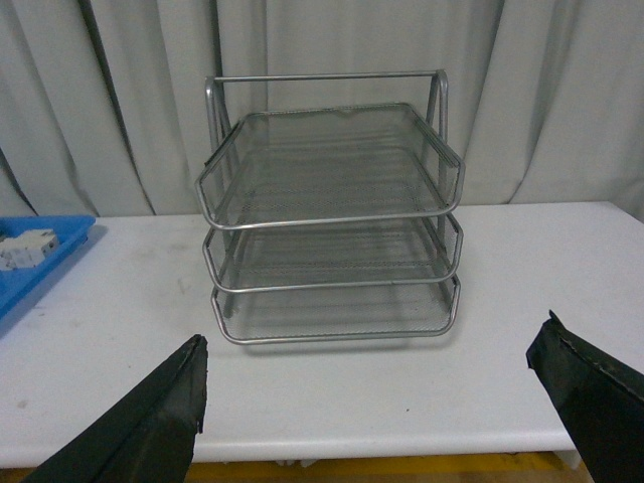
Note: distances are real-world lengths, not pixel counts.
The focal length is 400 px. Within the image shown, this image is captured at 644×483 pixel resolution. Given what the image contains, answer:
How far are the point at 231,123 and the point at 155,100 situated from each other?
0.123 metres

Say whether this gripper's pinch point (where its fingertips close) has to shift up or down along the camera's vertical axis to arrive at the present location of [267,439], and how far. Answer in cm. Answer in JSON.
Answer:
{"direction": "down", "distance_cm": 15.5}

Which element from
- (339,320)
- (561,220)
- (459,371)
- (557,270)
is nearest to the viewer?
(459,371)

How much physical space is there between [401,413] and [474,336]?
0.145 metres

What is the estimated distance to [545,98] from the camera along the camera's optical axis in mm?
634

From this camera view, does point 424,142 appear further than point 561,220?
No

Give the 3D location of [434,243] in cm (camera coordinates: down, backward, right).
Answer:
(-0.4, -47.1, 13.1)

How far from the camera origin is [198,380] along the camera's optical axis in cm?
9.3

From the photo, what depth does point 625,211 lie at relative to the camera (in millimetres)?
747

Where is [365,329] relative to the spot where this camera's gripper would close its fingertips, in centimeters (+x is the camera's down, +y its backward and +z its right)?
(7.9, -38.6, 4.5)

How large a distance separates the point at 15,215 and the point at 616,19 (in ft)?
3.428

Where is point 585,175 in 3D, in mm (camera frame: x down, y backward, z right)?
(-125, -702, 464)

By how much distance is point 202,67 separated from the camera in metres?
0.592

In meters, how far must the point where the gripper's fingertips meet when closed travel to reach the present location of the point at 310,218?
0.276

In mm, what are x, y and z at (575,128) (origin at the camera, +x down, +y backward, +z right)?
(-193, -649, 413)

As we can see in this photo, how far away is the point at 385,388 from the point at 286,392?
0.102 metres

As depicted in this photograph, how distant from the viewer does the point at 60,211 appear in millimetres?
748

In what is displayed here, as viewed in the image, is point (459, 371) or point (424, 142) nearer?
point (459, 371)

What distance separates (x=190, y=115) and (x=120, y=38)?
138 millimetres

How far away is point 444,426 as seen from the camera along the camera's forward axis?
0.373m

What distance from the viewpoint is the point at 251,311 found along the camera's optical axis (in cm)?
51.7

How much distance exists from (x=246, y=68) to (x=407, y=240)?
0.364 metres

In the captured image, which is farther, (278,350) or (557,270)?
(557,270)

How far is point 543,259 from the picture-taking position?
1.982 ft

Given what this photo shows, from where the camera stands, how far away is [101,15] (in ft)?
1.819

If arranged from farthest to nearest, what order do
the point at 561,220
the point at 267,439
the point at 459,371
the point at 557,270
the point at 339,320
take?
the point at 561,220
the point at 557,270
the point at 339,320
the point at 459,371
the point at 267,439

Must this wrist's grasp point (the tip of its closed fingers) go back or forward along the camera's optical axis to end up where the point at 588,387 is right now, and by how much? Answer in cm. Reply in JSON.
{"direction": "back", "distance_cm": 1.9}
